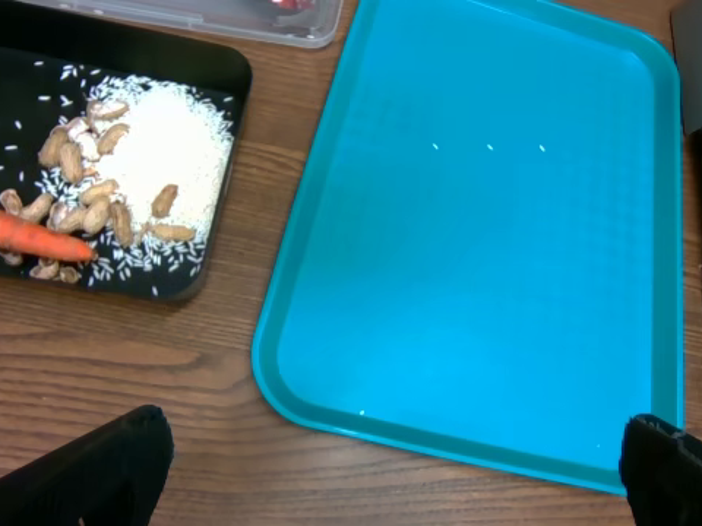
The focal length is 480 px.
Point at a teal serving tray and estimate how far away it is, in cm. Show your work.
Location: (470, 336)
Endpoints: (300, 188), (680, 269)
Size in the image = √((680 - 300)² + (269 - 188)²) = 389 px
True size ≈ 30.0 cm
Depth = focal length × true size / size in the image = 480 × 30.0 / 389 = 37.0 cm
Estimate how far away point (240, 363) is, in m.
0.308
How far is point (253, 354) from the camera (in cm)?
29.6
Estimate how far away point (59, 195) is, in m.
0.315
